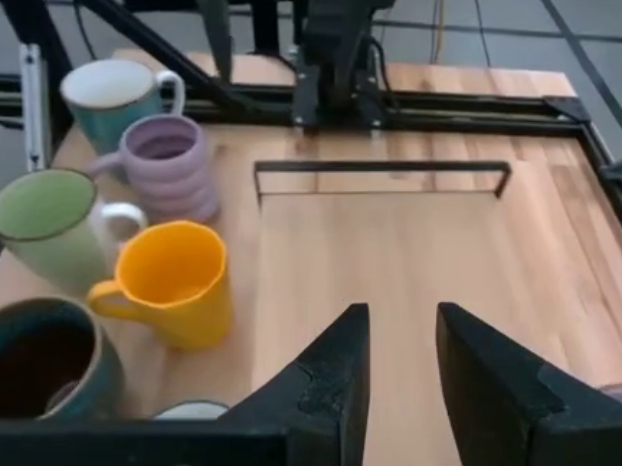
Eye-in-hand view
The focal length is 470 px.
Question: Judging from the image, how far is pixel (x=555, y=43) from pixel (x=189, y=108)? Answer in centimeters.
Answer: 264.0

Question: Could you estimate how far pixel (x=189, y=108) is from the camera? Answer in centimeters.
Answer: 67.0

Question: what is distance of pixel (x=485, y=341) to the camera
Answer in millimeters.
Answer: 80

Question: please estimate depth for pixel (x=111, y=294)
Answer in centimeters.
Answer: 40.2

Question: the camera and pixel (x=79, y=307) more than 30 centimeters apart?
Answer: yes

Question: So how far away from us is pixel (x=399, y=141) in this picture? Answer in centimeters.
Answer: 65.3

